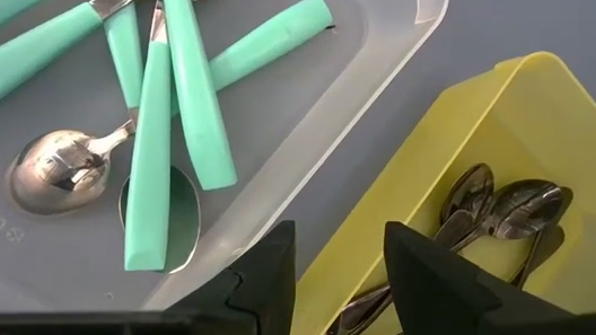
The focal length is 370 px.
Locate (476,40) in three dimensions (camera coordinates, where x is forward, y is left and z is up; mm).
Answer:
(240, -119, 85)

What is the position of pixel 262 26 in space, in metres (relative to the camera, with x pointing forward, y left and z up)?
(0.193, 0.019, 0.074)

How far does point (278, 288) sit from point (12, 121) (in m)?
0.177

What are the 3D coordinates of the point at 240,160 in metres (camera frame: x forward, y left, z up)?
(0.212, 0.033, 0.004)

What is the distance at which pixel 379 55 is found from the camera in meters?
0.213

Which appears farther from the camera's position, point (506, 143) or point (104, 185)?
point (506, 143)

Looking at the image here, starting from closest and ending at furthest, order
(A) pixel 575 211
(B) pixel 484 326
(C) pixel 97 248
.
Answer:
(B) pixel 484 326 → (C) pixel 97 248 → (A) pixel 575 211

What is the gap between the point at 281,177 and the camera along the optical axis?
0.194 metres

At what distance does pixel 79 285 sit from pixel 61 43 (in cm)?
12.3

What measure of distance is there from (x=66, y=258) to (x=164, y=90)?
0.339ft

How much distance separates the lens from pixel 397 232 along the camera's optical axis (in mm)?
94

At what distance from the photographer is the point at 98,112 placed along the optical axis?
0.612 feet

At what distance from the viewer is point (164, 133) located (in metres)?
0.177

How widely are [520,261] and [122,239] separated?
0.275 meters

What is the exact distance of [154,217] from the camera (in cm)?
17.4

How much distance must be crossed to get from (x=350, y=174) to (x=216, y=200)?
0.083 metres

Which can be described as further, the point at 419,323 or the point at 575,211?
the point at 575,211

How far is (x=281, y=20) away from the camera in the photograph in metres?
0.194

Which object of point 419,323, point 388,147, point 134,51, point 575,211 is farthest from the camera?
point 575,211

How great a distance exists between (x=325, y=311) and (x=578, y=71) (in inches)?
10.06

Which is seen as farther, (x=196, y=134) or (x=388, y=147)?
(x=388, y=147)

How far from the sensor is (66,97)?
183 millimetres

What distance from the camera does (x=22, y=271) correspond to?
0.187m
